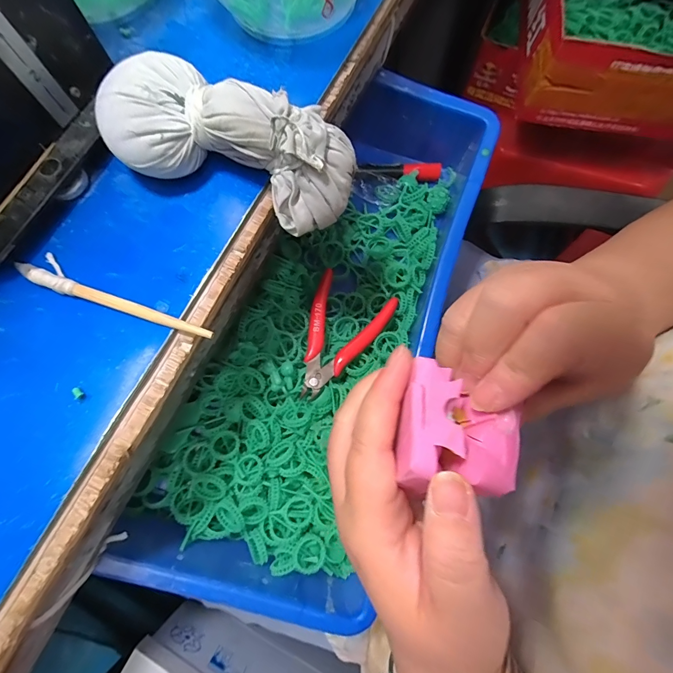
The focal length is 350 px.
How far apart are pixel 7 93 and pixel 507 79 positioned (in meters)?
0.59

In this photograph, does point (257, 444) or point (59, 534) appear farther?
point (257, 444)

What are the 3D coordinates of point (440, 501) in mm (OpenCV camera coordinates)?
(35, 55, 117)

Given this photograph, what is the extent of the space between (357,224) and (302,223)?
154mm

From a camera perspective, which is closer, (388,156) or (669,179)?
(388,156)

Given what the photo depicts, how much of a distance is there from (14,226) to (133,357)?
95mm

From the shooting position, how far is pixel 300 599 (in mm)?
247

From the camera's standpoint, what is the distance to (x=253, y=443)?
289 mm

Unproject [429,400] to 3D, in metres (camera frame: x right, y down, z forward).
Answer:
(0.034, 0.023, 0.129)

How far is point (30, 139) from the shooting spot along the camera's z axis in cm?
18.8

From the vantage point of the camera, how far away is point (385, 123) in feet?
1.14

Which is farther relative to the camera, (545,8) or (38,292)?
(545,8)

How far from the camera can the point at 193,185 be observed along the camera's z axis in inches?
8.21

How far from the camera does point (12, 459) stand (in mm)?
173

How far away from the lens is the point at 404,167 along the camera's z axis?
35.7 cm

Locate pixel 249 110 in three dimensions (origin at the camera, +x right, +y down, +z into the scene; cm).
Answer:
(-4.3, -11.2, 17.4)

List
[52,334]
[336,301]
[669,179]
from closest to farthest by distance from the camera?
[52,334] < [336,301] < [669,179]

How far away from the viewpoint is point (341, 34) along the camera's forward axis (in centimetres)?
23.8

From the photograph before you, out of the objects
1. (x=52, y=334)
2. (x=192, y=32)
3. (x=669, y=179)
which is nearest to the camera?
(x=52, y=334)

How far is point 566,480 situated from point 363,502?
14.0 cm

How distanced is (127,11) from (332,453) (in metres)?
0.32

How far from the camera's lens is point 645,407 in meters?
0.17

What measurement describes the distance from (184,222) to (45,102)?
0.296 feet
